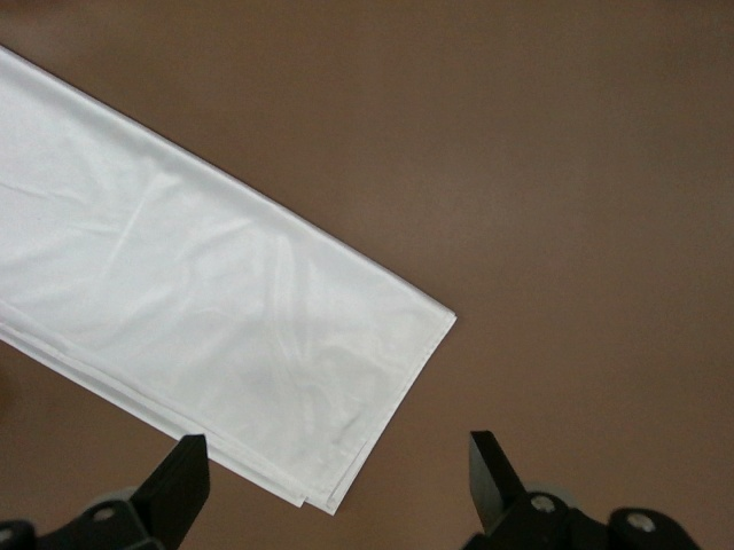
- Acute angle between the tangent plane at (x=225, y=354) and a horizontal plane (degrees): 0°
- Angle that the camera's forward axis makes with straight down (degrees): 3°
